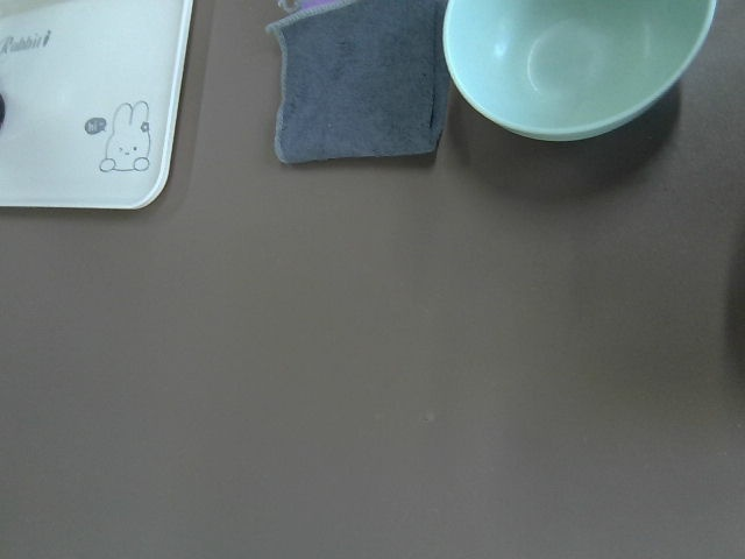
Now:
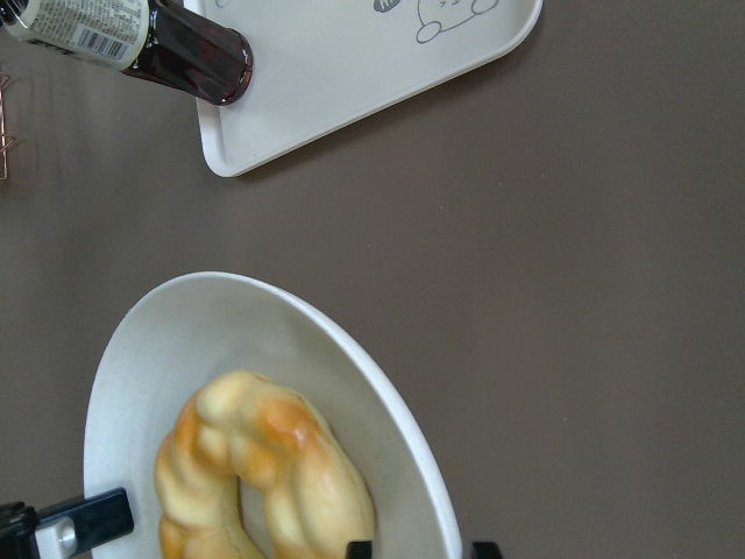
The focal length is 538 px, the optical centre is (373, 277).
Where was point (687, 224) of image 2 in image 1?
[184, 370]
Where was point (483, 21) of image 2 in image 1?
[136, 176]
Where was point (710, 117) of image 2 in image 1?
[215, 307]
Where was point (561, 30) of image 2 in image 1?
[171, 209]
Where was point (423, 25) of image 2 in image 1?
[106, 158]
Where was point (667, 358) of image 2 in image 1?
[149, 451]
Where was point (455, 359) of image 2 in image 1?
[48, 407]
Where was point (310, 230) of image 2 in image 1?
out of view
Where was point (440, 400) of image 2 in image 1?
[31, 432]
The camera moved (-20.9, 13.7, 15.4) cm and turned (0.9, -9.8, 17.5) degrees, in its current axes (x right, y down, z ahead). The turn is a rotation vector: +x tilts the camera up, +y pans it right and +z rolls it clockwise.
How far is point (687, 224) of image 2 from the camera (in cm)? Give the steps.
Match in image 1: (184, 370)
Lens distortion: small
With the camera's turn undone = (184, 370) rotated by (-0.9, 9.8, -17.5) degrees = (317, 412)
Shift in x = 317 - 687 = -370 px
Pixels from centre = 317 - 373 = -56 px
Depth = (focal length · move right - pixels from centre · move ahead) / shift = (538 · (-20.9) - (-56) · 15.4) / (-370) = (-11244.2 - (-862.4)) / (-370) = -10381.8 / (-370) = 28.1 cm
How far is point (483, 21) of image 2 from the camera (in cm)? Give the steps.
Match in image 1: (136, 176)
Lens distortion: small
With the camera's turn undone = (136, 176) rotated by (-0.9, 9.8, -17.5) degrees = (222, 248)
Shift in x = 222 - 483 = -261 px
Pixels from centre = 222 - 373 = -151 px
Depth = (focal length · move right - pixels from centre · move ahead) / shift = (538 · (-20.9) - (-151) · 15.4) / (-261) = (-11244.2 - (-2325.4)) / (-261) = -8918.8 / (-261) = 34.2 cm
